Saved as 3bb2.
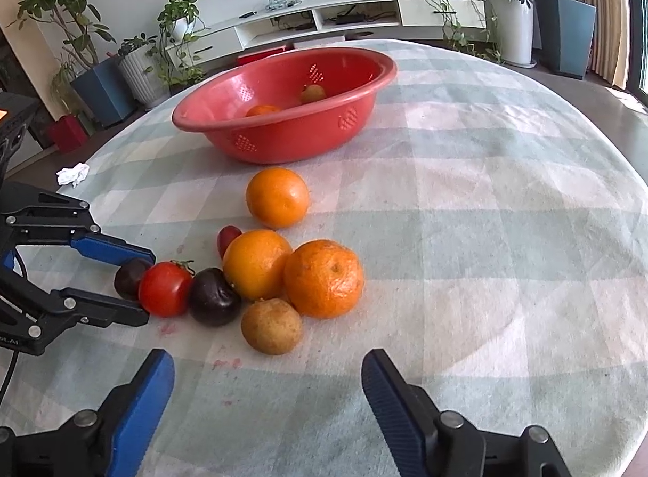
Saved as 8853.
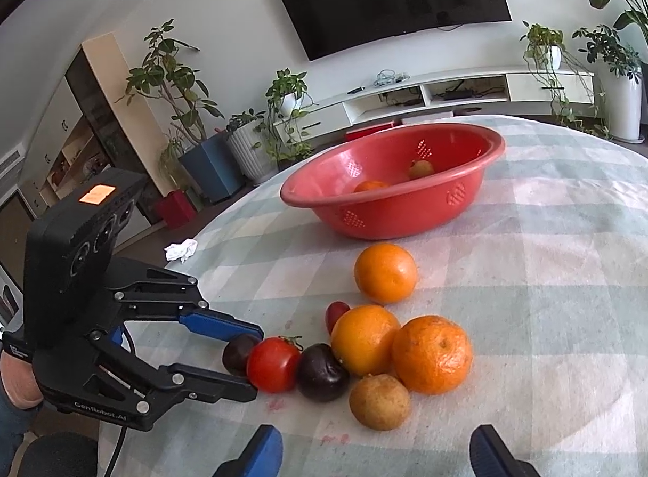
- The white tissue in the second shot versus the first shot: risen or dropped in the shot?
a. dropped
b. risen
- a
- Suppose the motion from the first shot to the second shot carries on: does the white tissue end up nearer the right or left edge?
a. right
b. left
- a
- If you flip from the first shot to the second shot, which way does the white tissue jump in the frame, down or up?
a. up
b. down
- b
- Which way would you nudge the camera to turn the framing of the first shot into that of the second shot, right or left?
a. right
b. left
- b
